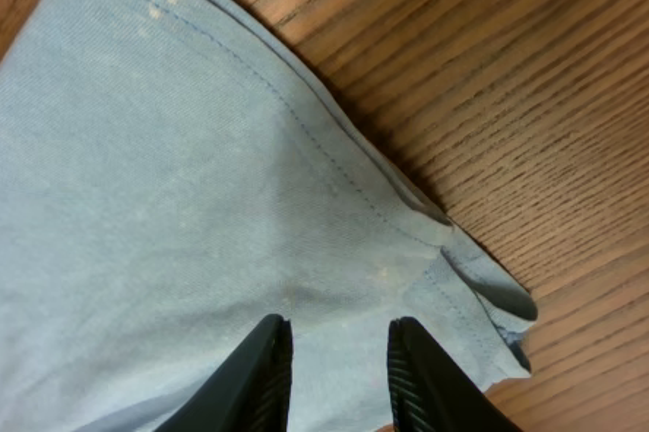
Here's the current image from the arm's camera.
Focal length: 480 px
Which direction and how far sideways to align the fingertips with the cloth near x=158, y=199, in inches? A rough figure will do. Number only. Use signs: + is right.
-3
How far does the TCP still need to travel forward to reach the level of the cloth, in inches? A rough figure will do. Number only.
3
